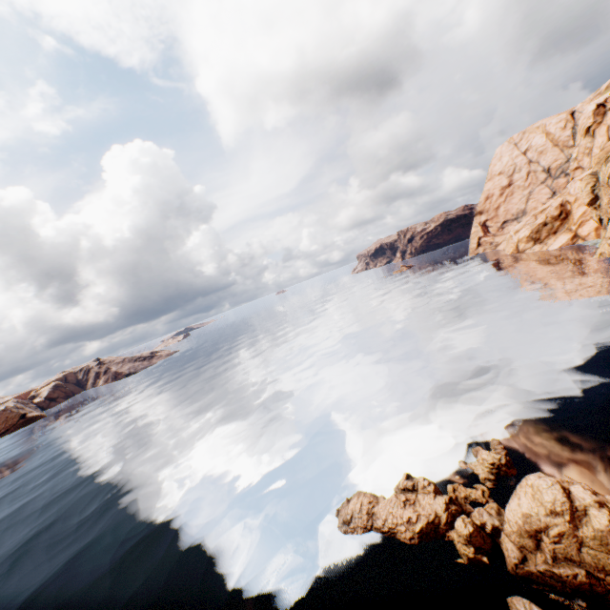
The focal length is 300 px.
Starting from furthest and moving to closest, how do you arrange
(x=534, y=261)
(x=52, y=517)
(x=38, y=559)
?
(x=534, y=261) → (x=52, y=517) → (x=38, y=559)

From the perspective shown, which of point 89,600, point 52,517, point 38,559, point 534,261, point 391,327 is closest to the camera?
point 89,600

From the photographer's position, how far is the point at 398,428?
2156 cm

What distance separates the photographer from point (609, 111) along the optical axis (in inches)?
2259

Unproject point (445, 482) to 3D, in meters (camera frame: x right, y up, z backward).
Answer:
(7.24, -9.15, -15.70)

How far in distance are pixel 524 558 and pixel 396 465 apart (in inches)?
312

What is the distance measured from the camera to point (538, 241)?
202 ft

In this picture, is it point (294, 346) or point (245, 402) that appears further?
point (294, 346)

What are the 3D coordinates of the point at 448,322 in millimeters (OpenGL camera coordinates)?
(18489, -2273, -39312)

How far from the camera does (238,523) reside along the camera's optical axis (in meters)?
18.4

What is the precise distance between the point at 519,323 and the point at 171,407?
49978 mm

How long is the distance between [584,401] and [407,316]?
32.2m

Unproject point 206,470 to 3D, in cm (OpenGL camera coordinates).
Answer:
(-841, -1411, -2602)

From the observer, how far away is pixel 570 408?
17391 mm

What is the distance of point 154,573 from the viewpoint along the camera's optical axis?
56.1ft

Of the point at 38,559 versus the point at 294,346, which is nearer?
the point at 38,559

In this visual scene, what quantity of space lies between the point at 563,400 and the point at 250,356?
55.2 metres

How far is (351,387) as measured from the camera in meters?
31.3

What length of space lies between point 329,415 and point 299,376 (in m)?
14.0

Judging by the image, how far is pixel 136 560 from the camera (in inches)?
732

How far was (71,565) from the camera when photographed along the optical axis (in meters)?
20.4

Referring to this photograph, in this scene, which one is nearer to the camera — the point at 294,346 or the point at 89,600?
the point at 89,600

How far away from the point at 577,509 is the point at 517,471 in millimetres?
5394
